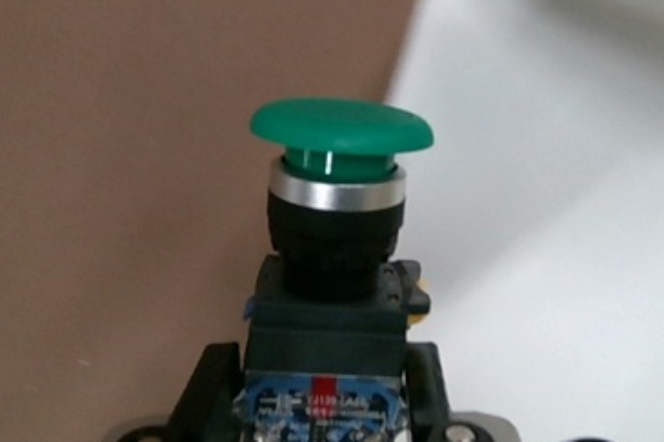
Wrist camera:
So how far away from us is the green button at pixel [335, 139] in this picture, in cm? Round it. It's about 14cm away.
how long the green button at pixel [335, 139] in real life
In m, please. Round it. 0.03m, roughly.
